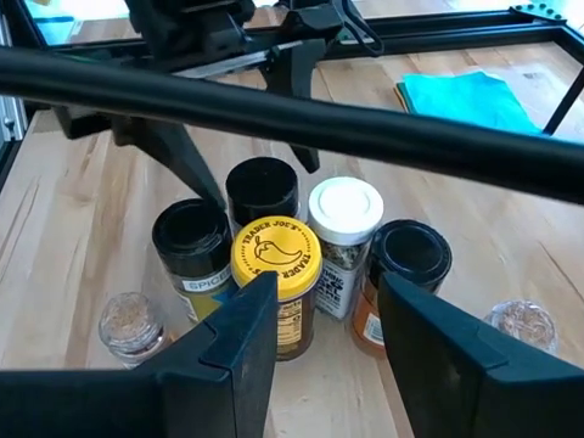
How far back from the lens is pixel (x=27, y=243) (mm)?
349 millimeters.
farther from camera: pixel (x=296, y=61) than pixel (x=302, y=202)?
No.
Pixel (x=89, y=381) or pixel (x=97, y=235), farther from camera?
Pixel (x=97, y=235).
depth from camera for pixel (x=539, y=201)
Measure in mm.
381 millimeters.
Give me the depth of pixel (x=441, y=318). Measure in mm.
75 millimeters.
Kindly provide the distance between pixel (x=27, y=243) and pixel (x=302, y=202). Measure in mm.
251 millimeters.
